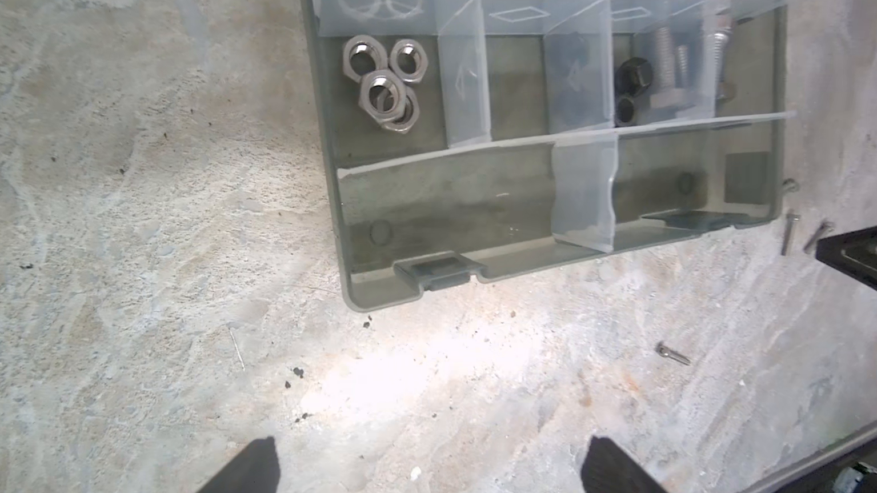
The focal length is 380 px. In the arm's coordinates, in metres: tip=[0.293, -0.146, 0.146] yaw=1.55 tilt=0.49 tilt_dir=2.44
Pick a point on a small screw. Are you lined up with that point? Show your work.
Small screw: at (664, 349)
Spot straight below the gripper: (351, 306)
Offset right in the picture ≈ 0.249 m
Offset up in the picture ≈ -0.056 m
Picture right, in the arm's axes = (cos(yaw), sin(yaw)) = (cos(1.55), sin(1.55)) = (0.021, 1.000)
Picture up, in the arm's axes = (-sin(yaw), cos(yaw)) = (-1.000, 0.021)
Move = offset right × picture right + offset up × picture up = 0.249 × (0.021, 1.000) + (-0.056) × (-1.000, 0.021) = (0.061, 0.248) m
New position = tip + move = (0.293, -0.146) + (0.061, 0.248) = (0.354, 0.102) m
Distance to move = √(0.061² + 0.248²) = 0.255 m
Lined up (within 0.02 m)? 0.255 ≥ 0.02, so no
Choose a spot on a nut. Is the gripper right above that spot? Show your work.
Nut: at (360, 45)
Spot straight below the gripper: (351, 306)
Offset right in the picture ≈ 0.005 m
Offset up in the picture ≈ 0.135 m
Picture right, in the arm's axes = (cos(yaw), sin(yaw)) = (cos(1.55), sin(1.55)) = (0.021, 1.000)
Picture up, in the arm's axes = (-sin(yaw), cos(yaw)) = (-1.000, 0.021)
Move = offset right × picture right + offset up × picture up = 0.005 × (0.021, 1.000) + 0.135 × (-1.000, 0.021) = (-0.135, 0.008) m
New position = tip + move = (0.293, -0.146) + (-0.135, 0.008) = (0.158, -0.138) m
Distance to move = √((-0.135)² + 0.008²) = 0.135 m
Lined up (within 0.02 m)? 0.135 ≥ 0.02, so no
